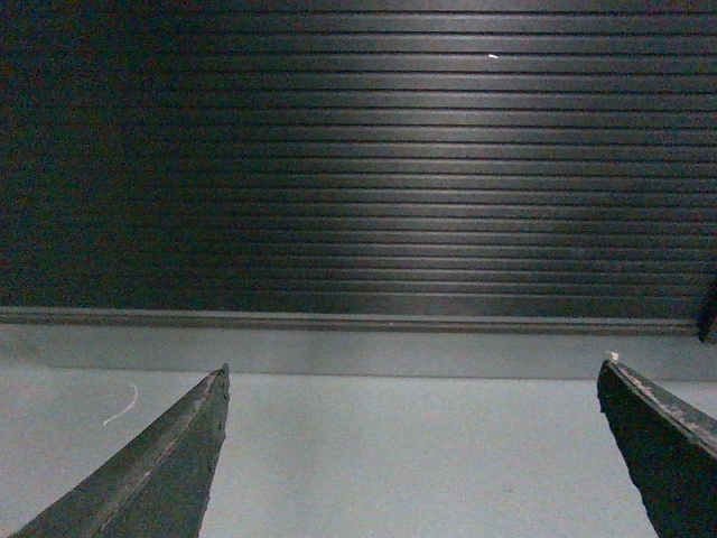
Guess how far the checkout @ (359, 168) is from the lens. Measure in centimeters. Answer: Its depth is about 63.0 cm.
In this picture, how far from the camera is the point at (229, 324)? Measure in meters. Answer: The depth is 0.764 m.
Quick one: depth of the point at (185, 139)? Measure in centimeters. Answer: The point at (185, 139) sits about 61.2 cm away.
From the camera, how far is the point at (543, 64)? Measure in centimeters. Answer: I'd say 56.5 cm.
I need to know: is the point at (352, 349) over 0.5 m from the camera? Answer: yes
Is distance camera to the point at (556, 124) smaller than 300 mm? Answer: no
